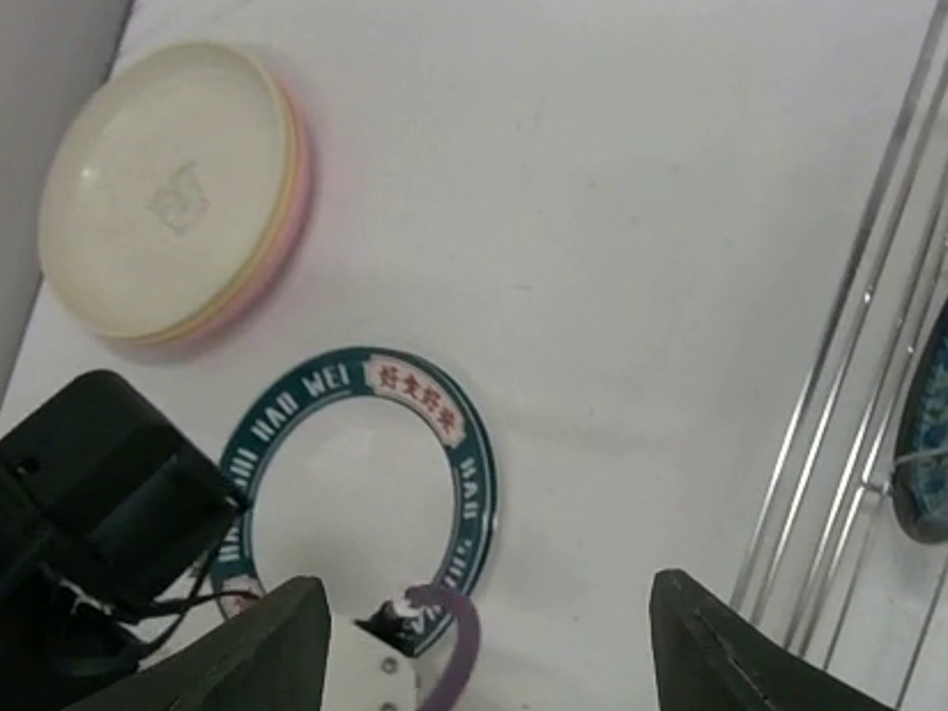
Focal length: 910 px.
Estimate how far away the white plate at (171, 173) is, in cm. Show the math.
True span ≈ 19.8 cm
Edges: (77, 317), (252, 54)
Span in the image = √((252 - 77)² + (317 - 54)²) = 316 px
Depth = focal length · true span / span in the image = 910 · 19.8 / 316 = 57.0 cm
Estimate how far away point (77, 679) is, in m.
0.282
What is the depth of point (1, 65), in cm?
69.4
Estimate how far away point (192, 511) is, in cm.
29.2
